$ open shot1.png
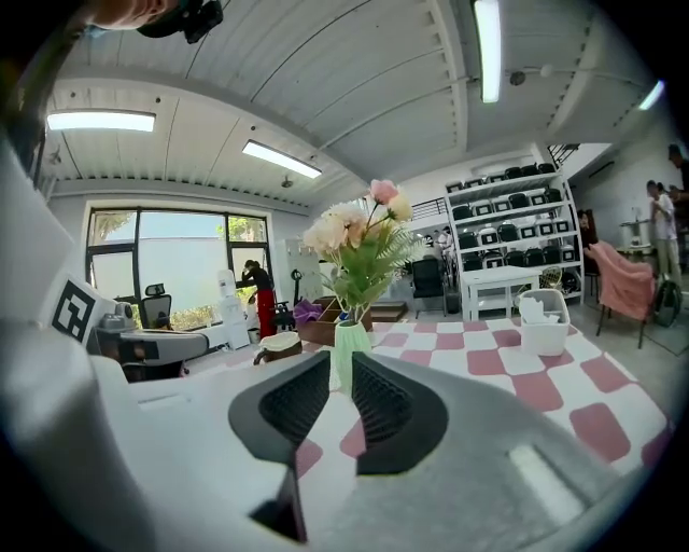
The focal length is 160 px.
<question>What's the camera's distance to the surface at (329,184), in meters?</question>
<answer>3.33 meters.</answer>
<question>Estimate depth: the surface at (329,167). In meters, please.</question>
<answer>2.69 meters.</answer>
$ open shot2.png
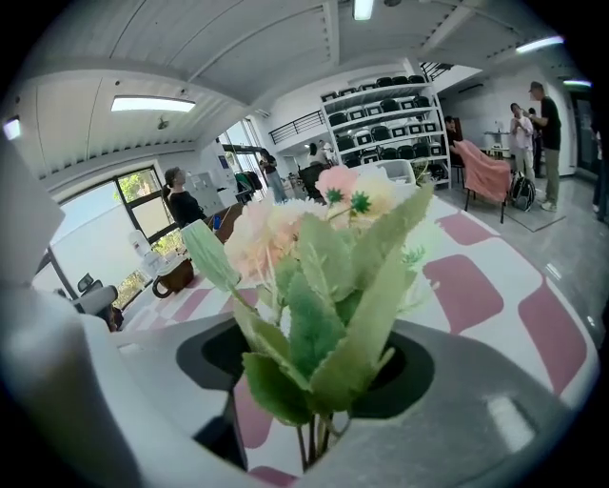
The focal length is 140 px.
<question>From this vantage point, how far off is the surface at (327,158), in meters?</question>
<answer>3.21 meters.</answer>
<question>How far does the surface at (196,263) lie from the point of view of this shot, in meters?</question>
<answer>0.20 meters.</answer>
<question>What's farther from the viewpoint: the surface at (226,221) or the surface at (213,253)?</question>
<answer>The surface at (226,221).</answer>
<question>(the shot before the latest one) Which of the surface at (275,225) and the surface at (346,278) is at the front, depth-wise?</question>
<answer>The surface at (346,278).</answer>
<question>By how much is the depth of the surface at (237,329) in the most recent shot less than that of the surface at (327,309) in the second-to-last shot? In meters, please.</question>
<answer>0.43 meters.</answer>
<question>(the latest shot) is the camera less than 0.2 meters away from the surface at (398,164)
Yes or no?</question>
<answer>No.</answer>
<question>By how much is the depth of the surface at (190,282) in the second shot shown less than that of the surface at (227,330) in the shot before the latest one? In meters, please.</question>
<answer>1.99 meters.</answer>
